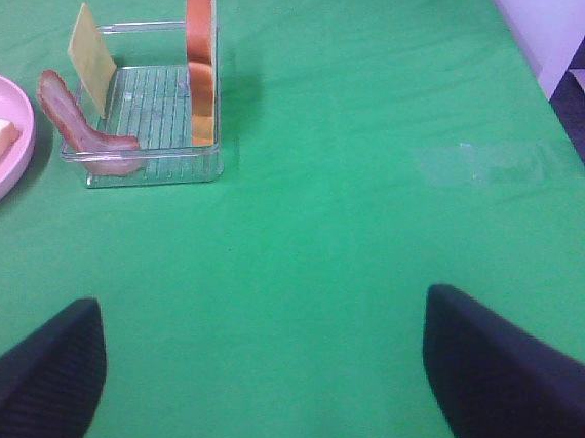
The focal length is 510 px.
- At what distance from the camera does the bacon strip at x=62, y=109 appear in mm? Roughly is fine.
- 429 millimeters
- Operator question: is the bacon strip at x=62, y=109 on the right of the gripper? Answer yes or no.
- no
